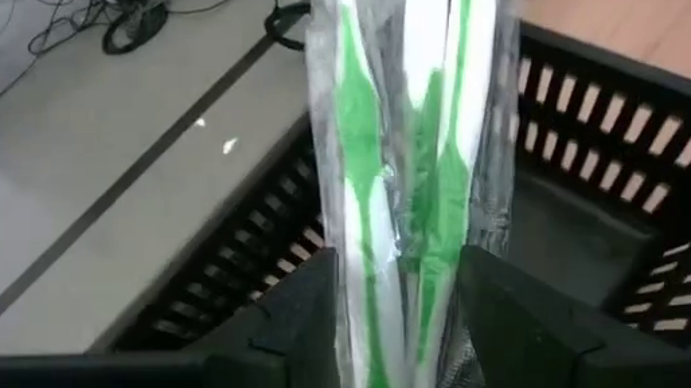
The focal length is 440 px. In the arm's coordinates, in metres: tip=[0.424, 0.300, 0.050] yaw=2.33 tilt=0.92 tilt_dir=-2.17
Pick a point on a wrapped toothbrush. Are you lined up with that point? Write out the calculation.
Wrapped toothbrush: pixel (393, 249)
Going straight down, the gripper lands at: (396, 261)
Error right in the image ≈ 0.000 m
Error up in the image ≈ 0.001 m
Image right, in the arm's axes = (cos(yaw), sin(yaw)) = (cos(2.33), sin(2.33)) = (-0.688, 0.725)
Image up, in the arm's axes = (-sin(yaw), cos(yaw)) = (-0.725, -0.688)
Move = error right * image right + error up * image up = 0.000 * (-0.688, 0.725) + 0.001 * (-0.725, -0.688) = (-0.001, -0.001) m
Goal = tip + move = (0.424, 0.300) + (-0.001, -0.001) = (0.423, 0.299) m
Distance to move = sqrt((-0.001)^2 + (-0.001)^2) = 0.001 m
Lined up (within 0.02 m)? 0.001 < 0.02, so yes
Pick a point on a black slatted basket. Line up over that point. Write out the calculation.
Black slatted basket: pixel (621, 141)
Going straight down, the gripper lands at: (396, 261)
Error right in the image ≈ 0.064 m
Error up in the image ≈ 0.032 m
Image right, in the arm's axes = (cos(yaw), sin(yaw)) = (cos(2.33), sin(2.33)) = (-0.688, 0.725)
Image up, in the arm's axes = (-sin(yaw), cos(yaw)) = (-0.725, -0.688)
Move = error right * image right + error up * image up = 0.064 * (-0.688, 0.725) + 0.032 * (-0.725, -0.688) = (-0.067, 0.024) m
Goal = tip + move = (0.424, 0.300) + (-0.067, 0.024) = (0.357, 0.324) m
Distance to move = sqrt((-0.067)^2 + 0.024^2) = 0.071 m
Lined up to begin with (within 0.02 m)? 0.071 >= 0.02, so no
